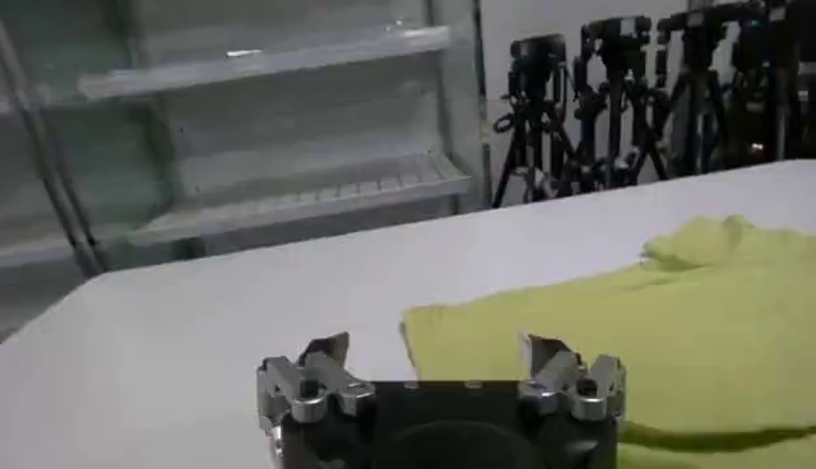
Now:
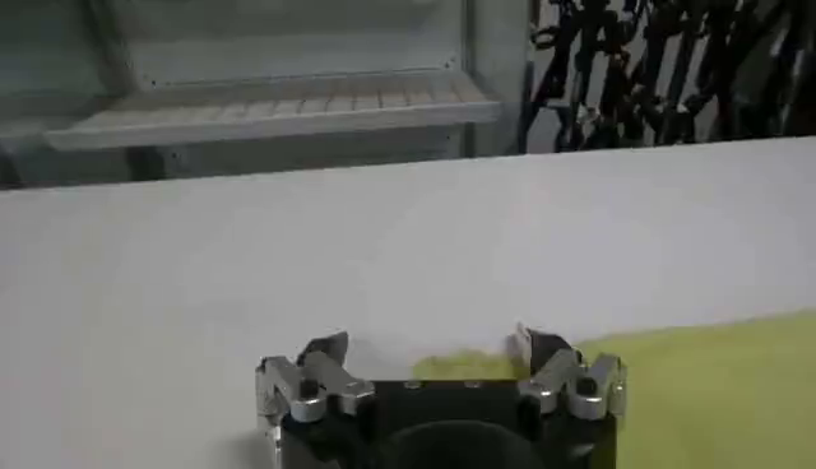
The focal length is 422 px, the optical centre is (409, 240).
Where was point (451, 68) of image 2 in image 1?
[433, 153]
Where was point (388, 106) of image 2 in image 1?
[385, 188]
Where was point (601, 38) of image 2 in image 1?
[545, 120]
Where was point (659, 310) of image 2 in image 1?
[538, 280]
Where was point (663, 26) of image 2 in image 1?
[592, 107]
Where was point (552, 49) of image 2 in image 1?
[512, 129]
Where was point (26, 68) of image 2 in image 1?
[104, 188]
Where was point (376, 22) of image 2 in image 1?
[371, 125]
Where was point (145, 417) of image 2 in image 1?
[278, 348]
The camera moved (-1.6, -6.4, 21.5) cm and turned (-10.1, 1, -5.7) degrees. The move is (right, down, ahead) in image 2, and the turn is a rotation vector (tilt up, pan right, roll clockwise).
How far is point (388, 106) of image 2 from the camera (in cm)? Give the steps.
In image 1: (385, 188)
Lens distortion: small
With the camera's turn undone = (385, 188) rotated by (10.1, -1, 5.7) degrees = (386, 107)
Parallax in x = 386 − 388 = -2 px, too small to triangulate
Estimated depth ≈ 89.3 cm
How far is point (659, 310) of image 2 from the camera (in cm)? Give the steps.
In image 1: (538, 280)
Lens distortion: small
With the camera's turn undone = (538, 280) rotated by (10.1, -1, 5.7) degrees = (529, 218)
Parallax in x = 529 − 659 = -130 px
Pixels from centre = 529 − 409 = 120 px
Depth = (focal length × move right − pixels from centre × move ahead) ÷ parallax = (422 × (-1.6) − 120 × 21.5) ÷ (-130) = (-675.2 − 2580) ÷ (-130) = -3255.2 ÷ (-130) = 25.0 cm
